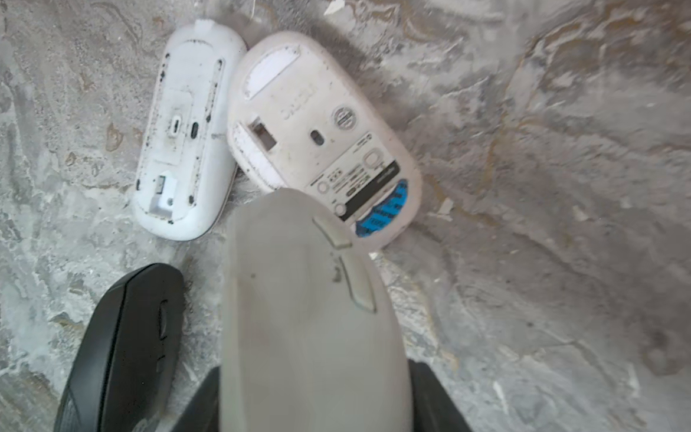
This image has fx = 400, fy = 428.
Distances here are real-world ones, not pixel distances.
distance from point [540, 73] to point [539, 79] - 0.003 meters
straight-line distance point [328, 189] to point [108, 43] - 0.177 meters
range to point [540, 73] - 0.190 meters
